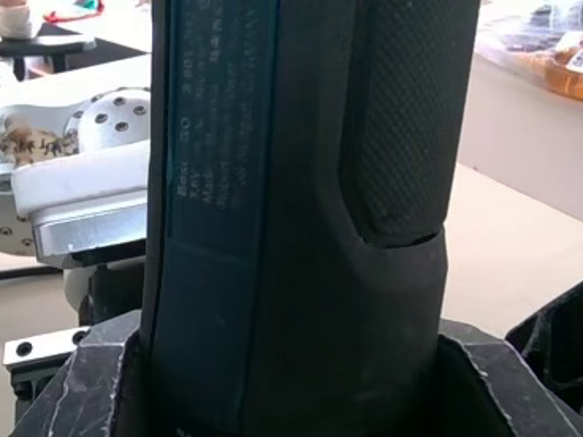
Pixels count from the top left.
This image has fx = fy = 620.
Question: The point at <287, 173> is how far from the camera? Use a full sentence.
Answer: The distance between the lens and the point at <287, 173> is 6.3 cm.

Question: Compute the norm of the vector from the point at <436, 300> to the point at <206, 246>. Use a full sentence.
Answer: The segment joining the point at <436, 300> and the point at <206, 246> has a length of 2.8 cm.

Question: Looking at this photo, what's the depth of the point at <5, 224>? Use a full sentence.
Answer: Looking through the camera, the point at <5, 224> is about 25.3 cm away.

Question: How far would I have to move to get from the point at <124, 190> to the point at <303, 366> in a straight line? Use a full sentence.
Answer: The point at <124, 190> and the point at <303, 366> sit about 10.4 cm from each other.

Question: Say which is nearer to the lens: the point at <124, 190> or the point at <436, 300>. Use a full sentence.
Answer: In the depth comparison of the point at <124, 190> and the point at <436, 300>, the closer one is the point at <436, 300>.

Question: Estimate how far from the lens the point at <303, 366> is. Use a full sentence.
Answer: The picture puts the point at <303, 366> at a depth of 6.7 cm.

